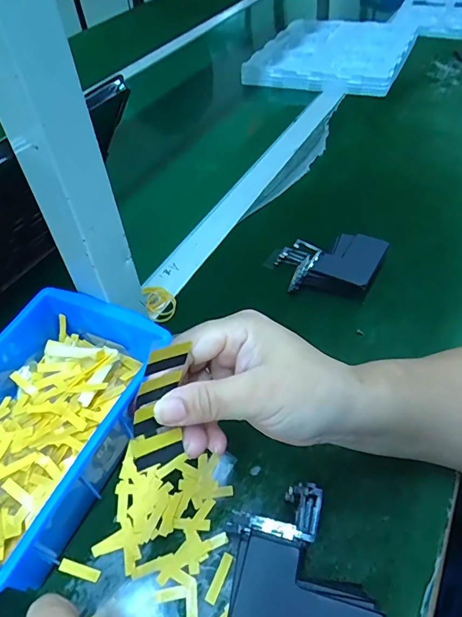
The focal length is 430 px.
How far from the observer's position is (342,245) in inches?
18.33

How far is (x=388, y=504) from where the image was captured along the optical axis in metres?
0.308

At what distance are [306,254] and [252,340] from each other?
0.266 metres

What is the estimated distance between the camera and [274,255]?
0.494m

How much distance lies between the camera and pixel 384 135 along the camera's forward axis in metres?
0.696

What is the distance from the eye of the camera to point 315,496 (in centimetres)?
26.1

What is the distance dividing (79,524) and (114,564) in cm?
4.0

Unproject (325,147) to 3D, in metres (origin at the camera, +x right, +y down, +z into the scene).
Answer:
(0.145, -0.246, 0.654)

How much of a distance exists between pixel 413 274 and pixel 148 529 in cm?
37.2

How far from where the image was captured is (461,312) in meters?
0.444

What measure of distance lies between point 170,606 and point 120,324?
20.5cm

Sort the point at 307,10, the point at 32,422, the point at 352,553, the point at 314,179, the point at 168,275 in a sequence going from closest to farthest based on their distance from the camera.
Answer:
the point at 352,553 → the point at 32,422 → the point at 168,275 → the point at 314,179 → the point at 307,10

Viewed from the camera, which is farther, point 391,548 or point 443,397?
point 391,548

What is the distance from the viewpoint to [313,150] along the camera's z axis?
2.149ft

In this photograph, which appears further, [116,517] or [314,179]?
[314,179]

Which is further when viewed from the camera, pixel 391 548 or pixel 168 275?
pixel 168 275

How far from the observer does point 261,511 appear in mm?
312

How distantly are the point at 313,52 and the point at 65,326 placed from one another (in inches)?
29.92

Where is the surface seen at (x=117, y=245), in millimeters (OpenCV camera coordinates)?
(-94, -53, 354)

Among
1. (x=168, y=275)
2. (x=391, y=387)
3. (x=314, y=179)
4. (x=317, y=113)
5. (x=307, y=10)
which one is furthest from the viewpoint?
(x=307, y=10)

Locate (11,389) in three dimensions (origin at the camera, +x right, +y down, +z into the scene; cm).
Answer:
(-18.9, 7.0, 36.7)

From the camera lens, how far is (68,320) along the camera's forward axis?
399mm

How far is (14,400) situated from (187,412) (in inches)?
8.86
